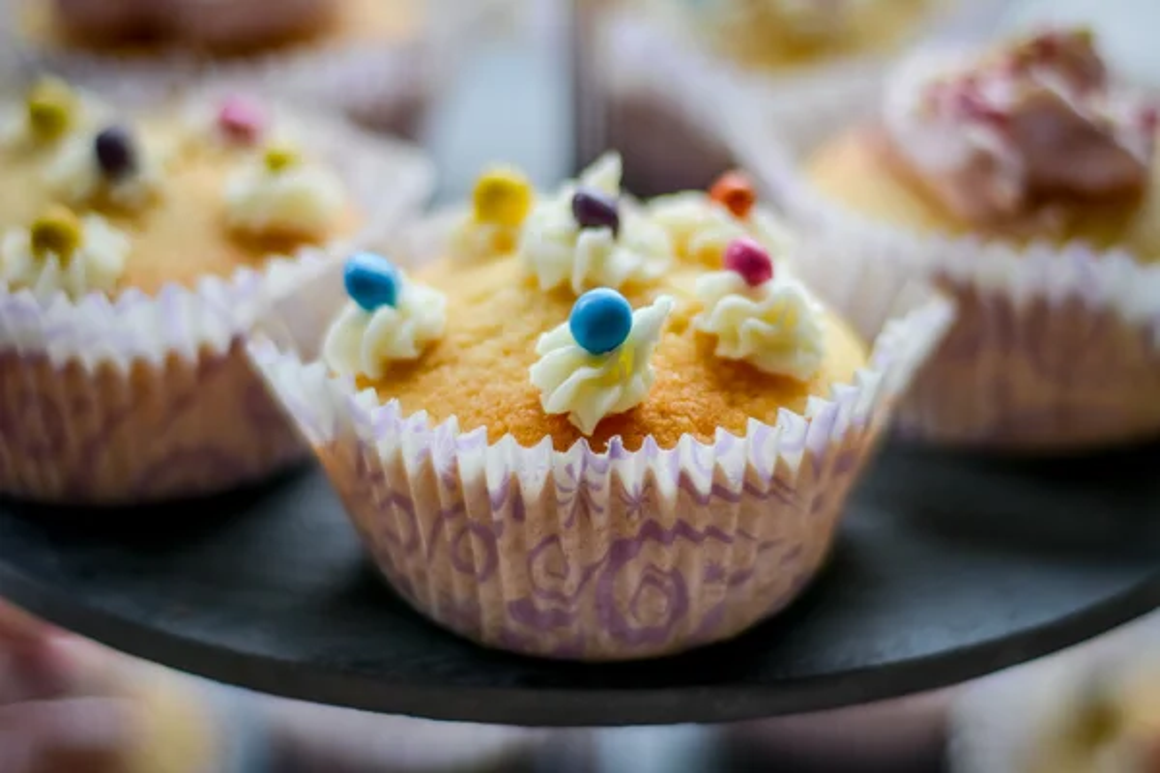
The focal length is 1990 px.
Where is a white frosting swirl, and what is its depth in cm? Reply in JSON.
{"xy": [712, 227], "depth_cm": 25.8}
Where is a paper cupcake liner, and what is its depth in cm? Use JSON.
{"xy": [592, 507], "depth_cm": 23.1}
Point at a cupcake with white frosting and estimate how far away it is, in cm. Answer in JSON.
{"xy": [594, 422], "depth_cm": 23.1}
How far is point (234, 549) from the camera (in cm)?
26.6
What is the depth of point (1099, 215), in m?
0.283
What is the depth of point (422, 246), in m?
0.285
